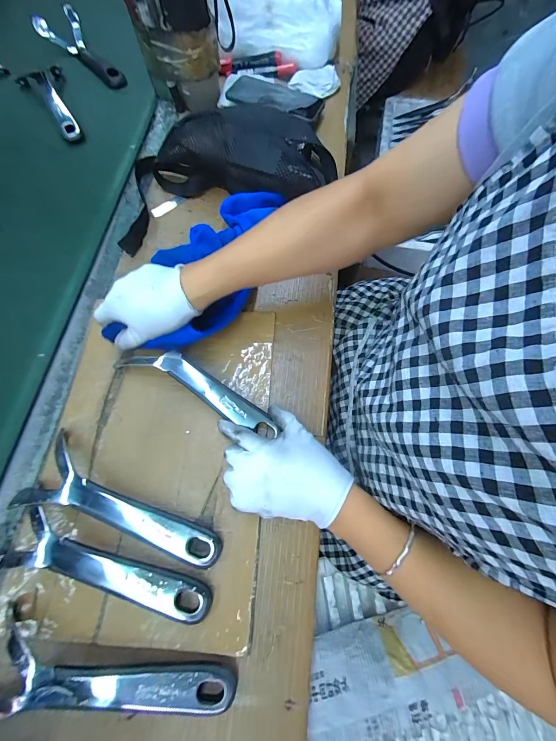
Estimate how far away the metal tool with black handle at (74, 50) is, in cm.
58.8
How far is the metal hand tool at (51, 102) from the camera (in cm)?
54.3
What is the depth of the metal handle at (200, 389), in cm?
34.7
